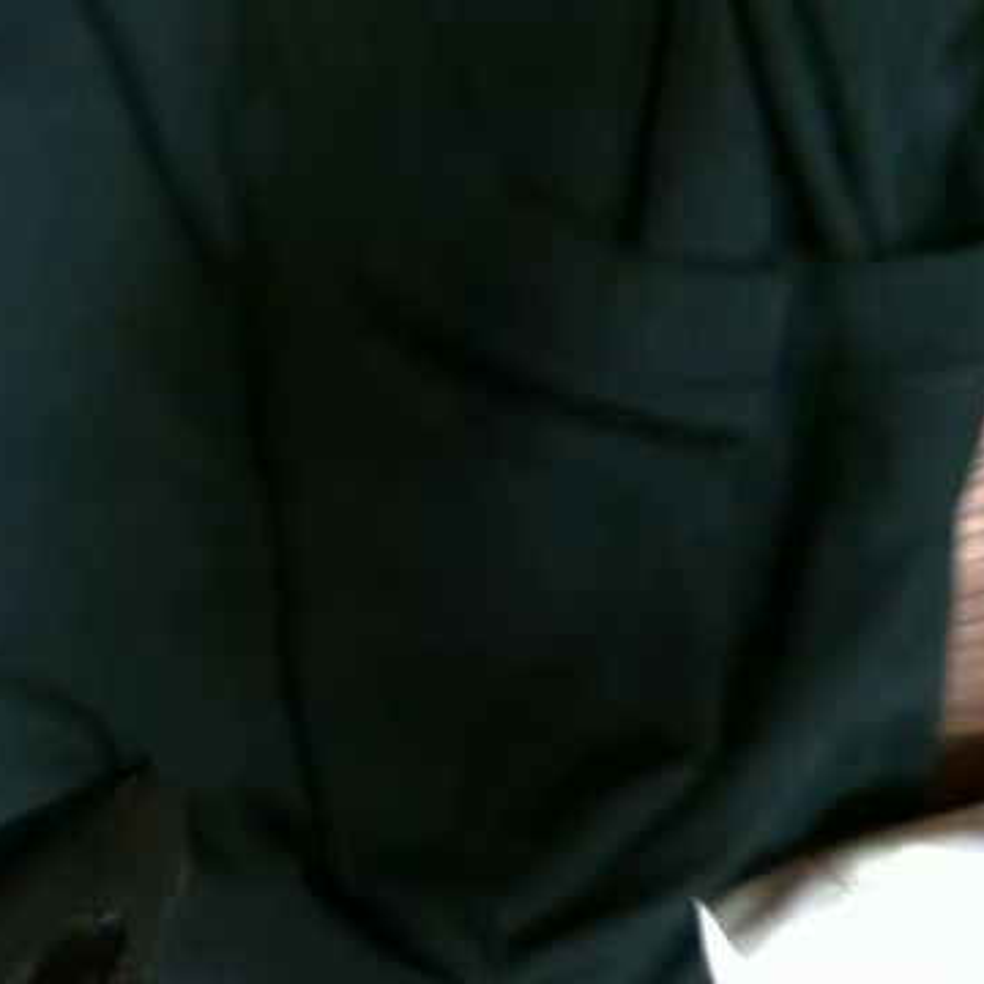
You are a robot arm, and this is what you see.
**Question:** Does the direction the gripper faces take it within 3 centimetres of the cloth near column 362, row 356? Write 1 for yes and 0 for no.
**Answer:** 0

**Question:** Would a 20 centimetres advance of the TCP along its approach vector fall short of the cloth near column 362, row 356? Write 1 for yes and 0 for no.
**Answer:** 0

